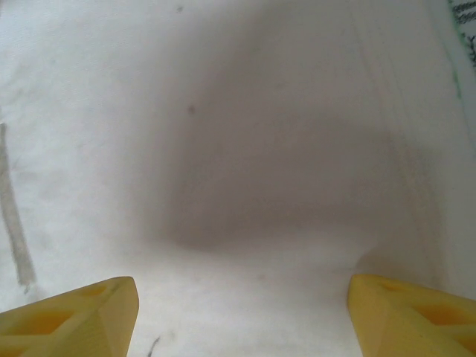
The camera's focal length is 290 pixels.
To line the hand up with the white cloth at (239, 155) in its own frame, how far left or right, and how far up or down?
left by 0.1 cm / up by 3.5 cm
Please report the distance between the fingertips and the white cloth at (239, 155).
4.5 cm
